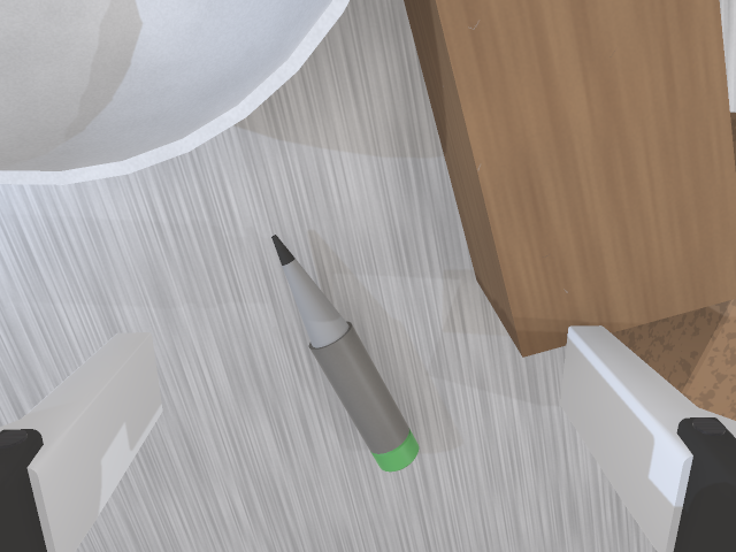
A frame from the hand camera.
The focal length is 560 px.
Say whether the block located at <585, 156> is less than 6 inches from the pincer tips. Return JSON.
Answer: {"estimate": true}
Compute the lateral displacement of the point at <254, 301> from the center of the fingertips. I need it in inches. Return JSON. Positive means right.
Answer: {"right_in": -1.5}
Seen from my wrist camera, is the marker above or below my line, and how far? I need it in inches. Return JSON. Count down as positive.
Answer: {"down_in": 1.0}
